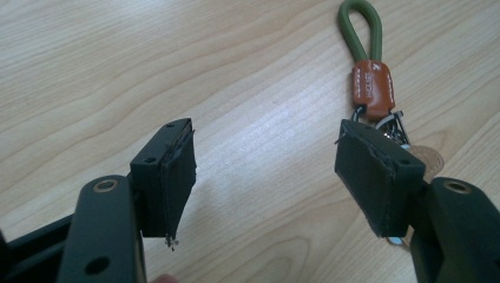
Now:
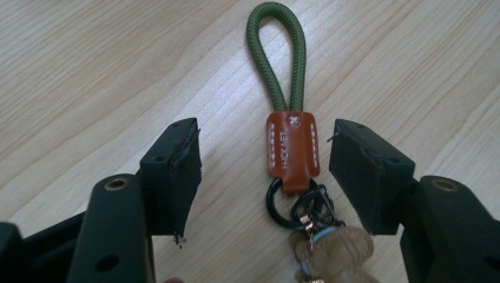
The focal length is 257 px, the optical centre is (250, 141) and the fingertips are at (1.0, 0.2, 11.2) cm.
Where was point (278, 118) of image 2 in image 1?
[364, 64]
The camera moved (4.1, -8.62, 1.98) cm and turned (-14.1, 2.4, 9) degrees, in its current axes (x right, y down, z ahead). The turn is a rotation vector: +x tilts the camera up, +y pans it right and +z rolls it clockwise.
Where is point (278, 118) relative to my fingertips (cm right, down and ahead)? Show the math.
In image 1: (364, 64)
Lens distortion: small
With the camera's turn undone = (364, 64) rotated by (14.1, -2.4, -9) degrees = (344, -29)
Shift in y = -29 - 118 = -147 px
Pixels from centre = -29 - 141 = -170 px
Depth = (focal length * move down - pixels from centre * move ahead) / shift = (257 * (-8.62) - (-170) * 1.98) / (-147) = (-2215.34 - (-336.6)) / (-147) = -1878.74 / (-147) = 12.8 cm
Right of the camera = (x - centre x) * depth / focal length = (278 - 250) * 12.8 / 257 = 1.4 cm
Down from the camera = (y - centre y) * depth / focal length = (118 - 141) * 12.8 / 257 = -1.1 cm
Offset = (right, down, depth) - fingertips = (1.4, -1.1, 12.8) - (1.0, 0.2, 11.2) = (0.4, -1.3, 1.6) cm
Between the fingers? no
